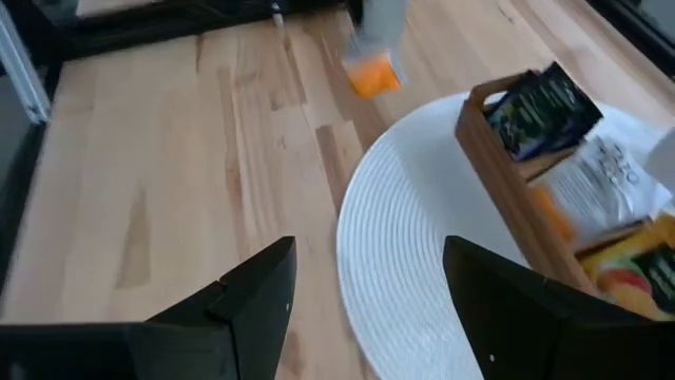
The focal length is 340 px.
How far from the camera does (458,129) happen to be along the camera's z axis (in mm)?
358

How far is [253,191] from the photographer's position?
0.354 metres

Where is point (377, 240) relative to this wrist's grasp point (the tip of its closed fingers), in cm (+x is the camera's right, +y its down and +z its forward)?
(1.8, 2.7, 20.8)

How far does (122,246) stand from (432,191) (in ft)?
1.017

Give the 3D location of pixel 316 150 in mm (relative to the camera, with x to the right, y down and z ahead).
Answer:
(-32, -44, 374)

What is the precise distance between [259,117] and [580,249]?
1.119 ft

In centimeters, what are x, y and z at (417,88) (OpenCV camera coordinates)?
(8.5, -12.3, 40.9)

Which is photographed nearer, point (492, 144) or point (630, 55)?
point (492, 144)

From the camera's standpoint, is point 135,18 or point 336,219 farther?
point 135,18

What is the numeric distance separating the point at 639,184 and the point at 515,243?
0.331 ft

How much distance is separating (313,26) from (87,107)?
1.034ft

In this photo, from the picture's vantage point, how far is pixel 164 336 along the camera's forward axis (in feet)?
0.131

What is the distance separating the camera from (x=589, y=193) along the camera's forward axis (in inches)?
10.77

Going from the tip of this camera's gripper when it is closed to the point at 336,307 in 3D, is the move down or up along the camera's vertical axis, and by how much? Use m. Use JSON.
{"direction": "down", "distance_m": 0.082}

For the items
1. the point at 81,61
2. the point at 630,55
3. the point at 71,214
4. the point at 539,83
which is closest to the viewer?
the point at 539,83

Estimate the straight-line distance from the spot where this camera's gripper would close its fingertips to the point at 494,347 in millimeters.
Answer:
43

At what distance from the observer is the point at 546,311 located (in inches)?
2.41

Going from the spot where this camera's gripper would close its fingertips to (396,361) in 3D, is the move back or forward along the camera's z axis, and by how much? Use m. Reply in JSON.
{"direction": "forward", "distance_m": 0.159}

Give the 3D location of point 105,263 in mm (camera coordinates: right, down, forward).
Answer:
(-231, 70, 326)

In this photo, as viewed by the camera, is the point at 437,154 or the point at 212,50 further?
the point at 212,50

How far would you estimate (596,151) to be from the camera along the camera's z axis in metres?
0.272

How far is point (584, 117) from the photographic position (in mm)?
277

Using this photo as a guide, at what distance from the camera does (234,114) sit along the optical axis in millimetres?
408

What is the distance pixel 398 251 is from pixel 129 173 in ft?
0.998

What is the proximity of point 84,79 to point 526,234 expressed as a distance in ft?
1.861

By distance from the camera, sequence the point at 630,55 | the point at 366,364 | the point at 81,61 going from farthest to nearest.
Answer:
the point at 81,61
the point at 630,55
the point at 366,364

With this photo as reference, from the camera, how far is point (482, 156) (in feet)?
1.063
